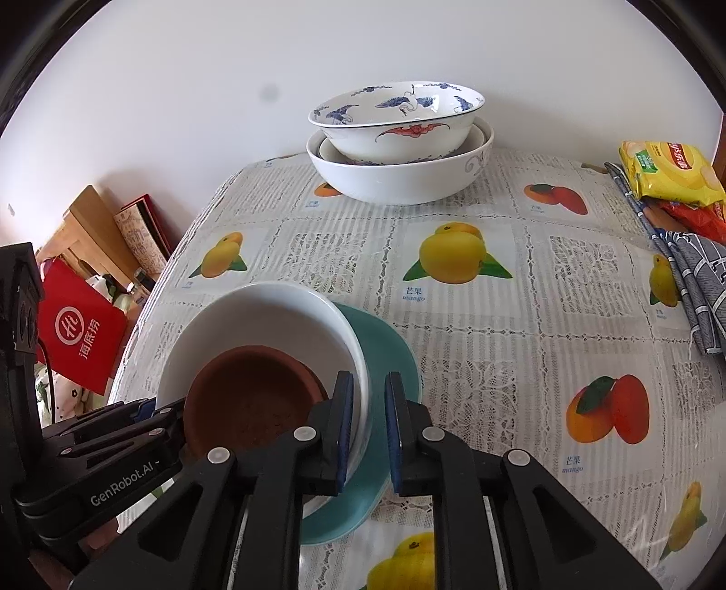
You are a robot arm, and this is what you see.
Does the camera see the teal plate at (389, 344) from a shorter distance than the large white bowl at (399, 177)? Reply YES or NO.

YES

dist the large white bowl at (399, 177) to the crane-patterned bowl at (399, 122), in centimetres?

A string stretched from the large white bowl at (399, 177) to the crane-patterned bowl at (399, 122) would measure 4.7 centimetres.

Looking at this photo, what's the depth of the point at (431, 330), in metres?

In camera coordinates, the point at (431, 330) has a depth of 0.194 metres.

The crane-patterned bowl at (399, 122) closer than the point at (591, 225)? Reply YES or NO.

YES

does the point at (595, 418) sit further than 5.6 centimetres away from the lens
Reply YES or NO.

YES

